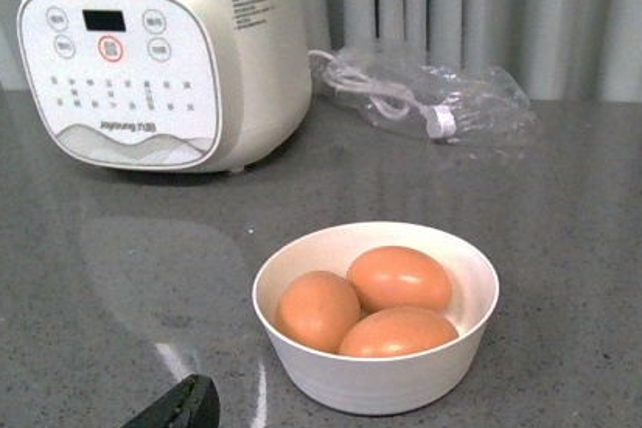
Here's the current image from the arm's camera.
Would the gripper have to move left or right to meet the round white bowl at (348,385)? From what I can see, left.
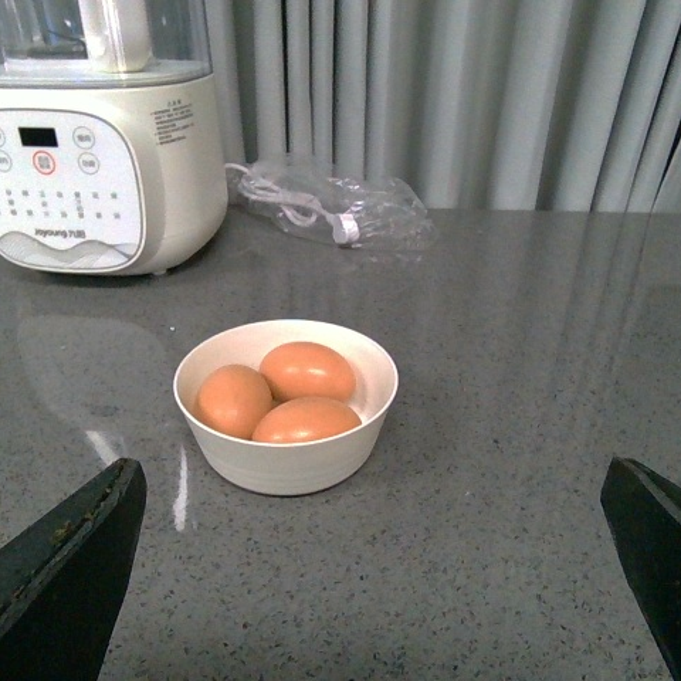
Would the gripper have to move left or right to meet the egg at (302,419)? From what I can see, left.
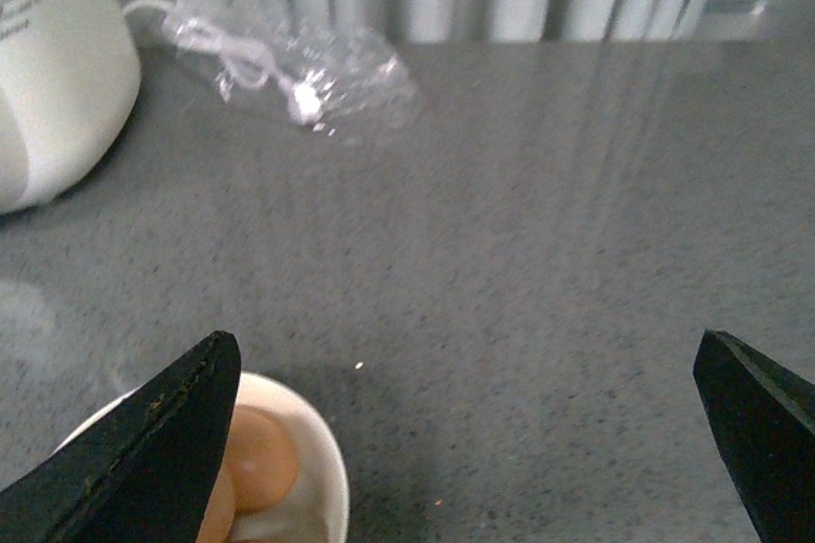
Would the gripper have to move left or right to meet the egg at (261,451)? From what I can see, left.
